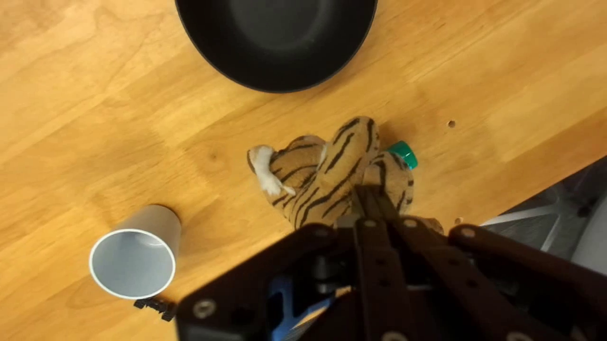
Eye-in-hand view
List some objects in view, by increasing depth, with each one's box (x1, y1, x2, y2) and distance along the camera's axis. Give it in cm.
black plastic part: [176, 0, 377, 93]; 35.9 cm
gray cup: [89, 205, 181, 300]; 38.1 cm
green bottle cap: [388, 141, 418, 170]; 38.3 cm

